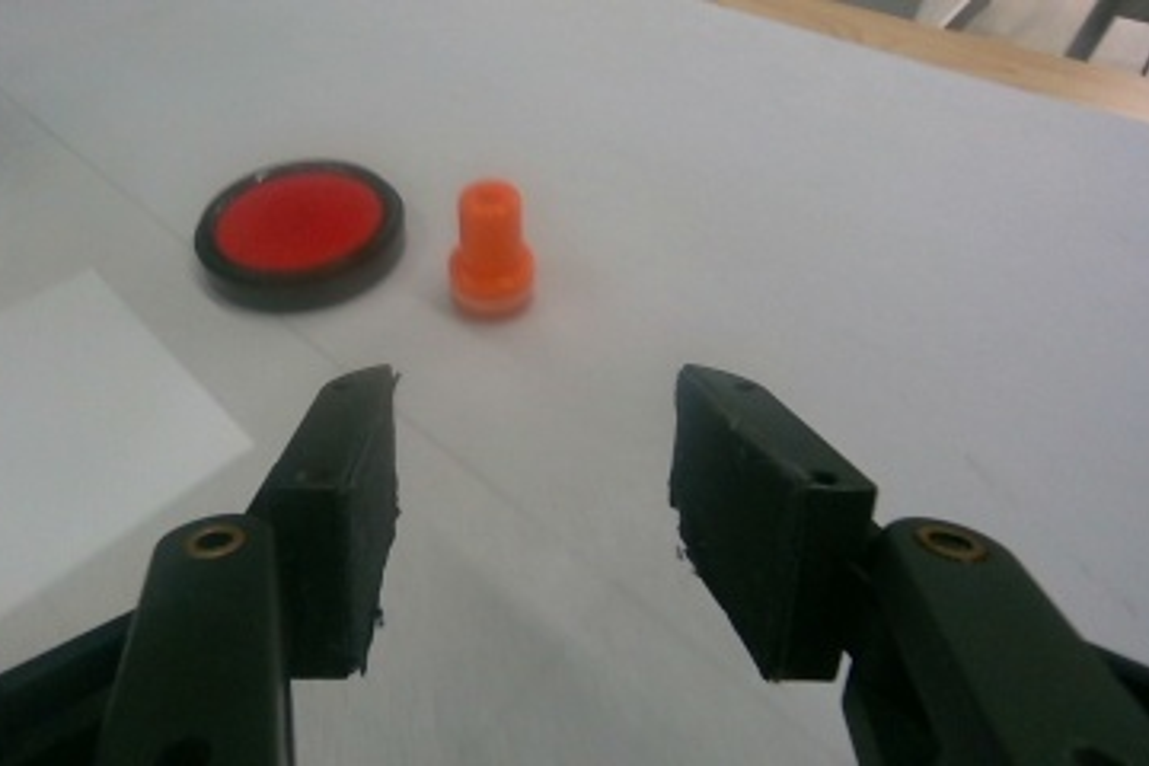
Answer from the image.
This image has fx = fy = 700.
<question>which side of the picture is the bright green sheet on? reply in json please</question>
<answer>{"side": "left", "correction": "the sheet is white, not bright green"}</answer>
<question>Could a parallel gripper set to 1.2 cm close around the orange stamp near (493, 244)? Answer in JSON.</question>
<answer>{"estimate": false}</answer>
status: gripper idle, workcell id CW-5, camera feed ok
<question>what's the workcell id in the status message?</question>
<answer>the workcell id is CW-5.</answer>
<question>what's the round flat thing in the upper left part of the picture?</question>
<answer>a red disc with a dark rim, like a push button</answer>
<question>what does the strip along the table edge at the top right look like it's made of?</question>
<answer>it looks like it's made of light wood.</answer>
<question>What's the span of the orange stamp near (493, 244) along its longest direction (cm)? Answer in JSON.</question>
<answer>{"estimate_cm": 4.0}</answer>
